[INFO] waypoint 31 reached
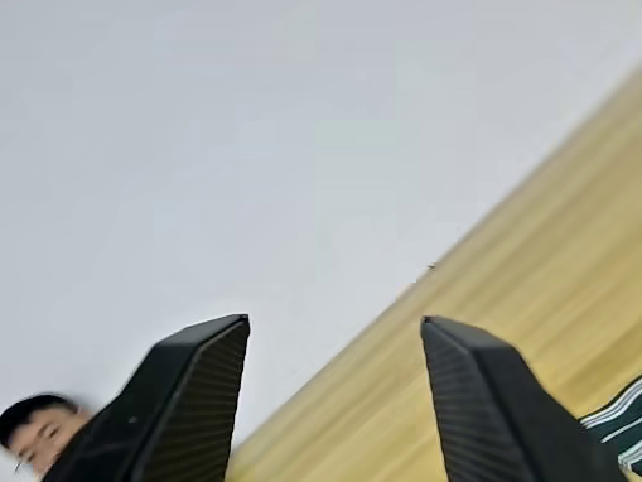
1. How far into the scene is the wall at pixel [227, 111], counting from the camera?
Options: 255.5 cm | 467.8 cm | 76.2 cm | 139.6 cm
76.2 cm
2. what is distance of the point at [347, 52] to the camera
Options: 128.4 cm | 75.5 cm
75.5 cm
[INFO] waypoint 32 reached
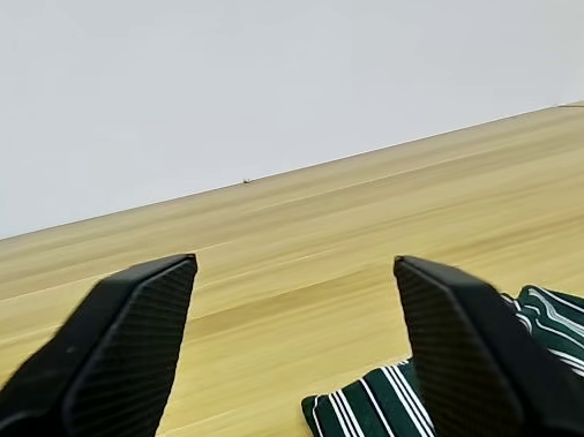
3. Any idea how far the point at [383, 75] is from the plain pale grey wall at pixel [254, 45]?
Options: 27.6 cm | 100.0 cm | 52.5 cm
27.6 cm
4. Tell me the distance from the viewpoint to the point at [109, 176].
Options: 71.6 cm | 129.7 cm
71.6 cm
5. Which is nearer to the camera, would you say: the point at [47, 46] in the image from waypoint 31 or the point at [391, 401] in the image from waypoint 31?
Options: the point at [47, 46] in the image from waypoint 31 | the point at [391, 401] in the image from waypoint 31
the point at [391, 401] in the image from waypoint 31
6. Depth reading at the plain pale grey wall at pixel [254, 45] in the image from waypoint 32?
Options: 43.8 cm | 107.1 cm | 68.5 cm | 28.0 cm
68.5 cm
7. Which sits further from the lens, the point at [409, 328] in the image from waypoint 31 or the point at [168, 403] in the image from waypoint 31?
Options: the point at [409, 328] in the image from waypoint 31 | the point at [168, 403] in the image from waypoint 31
the point at [409, 328] in the image from waypoint 31
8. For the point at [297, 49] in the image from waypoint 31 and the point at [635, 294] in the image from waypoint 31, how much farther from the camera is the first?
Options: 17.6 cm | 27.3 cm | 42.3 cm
42.3 cm
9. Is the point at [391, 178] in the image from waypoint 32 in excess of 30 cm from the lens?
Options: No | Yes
Yes
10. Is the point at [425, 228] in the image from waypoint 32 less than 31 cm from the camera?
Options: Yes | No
No
